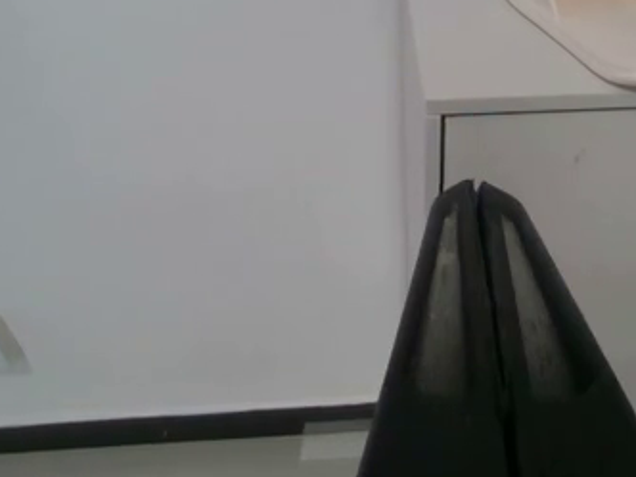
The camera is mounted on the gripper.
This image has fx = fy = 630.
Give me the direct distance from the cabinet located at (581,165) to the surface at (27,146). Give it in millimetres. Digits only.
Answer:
634
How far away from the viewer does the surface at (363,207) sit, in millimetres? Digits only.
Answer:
816
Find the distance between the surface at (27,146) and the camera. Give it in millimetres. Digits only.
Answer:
778
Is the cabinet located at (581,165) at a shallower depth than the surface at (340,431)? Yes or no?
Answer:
Yes
